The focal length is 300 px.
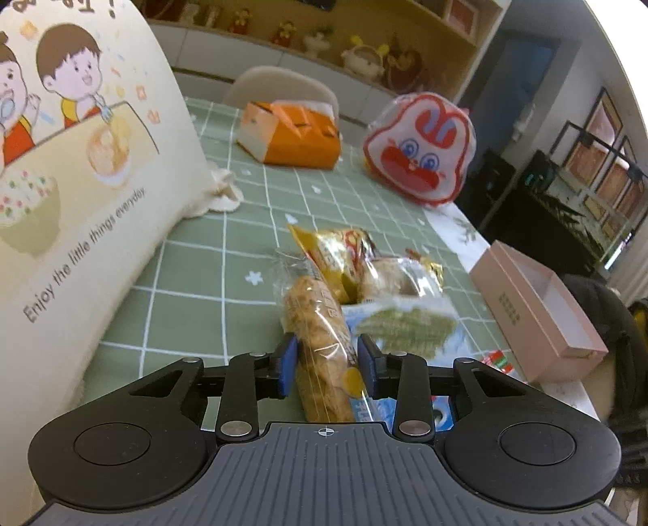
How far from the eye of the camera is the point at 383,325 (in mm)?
168

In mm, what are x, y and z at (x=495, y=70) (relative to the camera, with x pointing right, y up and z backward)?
(1684, 1945, -2148)

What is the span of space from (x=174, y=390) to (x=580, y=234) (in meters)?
2.33

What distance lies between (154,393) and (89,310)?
0.263ft

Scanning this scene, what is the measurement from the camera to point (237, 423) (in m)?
0.06

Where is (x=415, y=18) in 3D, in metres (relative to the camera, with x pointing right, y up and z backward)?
(0.453, 1.242, -1.072)

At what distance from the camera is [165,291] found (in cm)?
18.4

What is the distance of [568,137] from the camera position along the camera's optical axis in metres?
1.72

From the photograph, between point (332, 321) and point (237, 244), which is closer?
point (332, 321)

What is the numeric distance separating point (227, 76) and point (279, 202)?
1.02m

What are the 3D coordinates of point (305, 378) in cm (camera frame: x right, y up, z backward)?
(-0.9, -5.3, -13.8)

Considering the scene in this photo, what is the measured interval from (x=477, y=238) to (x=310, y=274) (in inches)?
20.04

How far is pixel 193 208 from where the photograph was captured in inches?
9.79

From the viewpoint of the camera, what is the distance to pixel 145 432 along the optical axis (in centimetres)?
5.2

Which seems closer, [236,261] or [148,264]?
[148,264]

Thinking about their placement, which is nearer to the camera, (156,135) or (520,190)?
(156,135)

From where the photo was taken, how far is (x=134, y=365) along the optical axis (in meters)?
0.14

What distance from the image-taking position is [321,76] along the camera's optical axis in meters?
1.09

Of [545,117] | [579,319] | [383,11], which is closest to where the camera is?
[579,319]

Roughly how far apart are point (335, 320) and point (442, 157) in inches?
18.92

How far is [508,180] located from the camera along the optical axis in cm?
196.2

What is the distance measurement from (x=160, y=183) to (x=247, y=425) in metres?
0.19

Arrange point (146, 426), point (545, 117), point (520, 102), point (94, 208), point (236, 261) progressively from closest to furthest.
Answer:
point (146, 426), point (94, 208), point (236, 261), point (545, 117), point (520, 102)
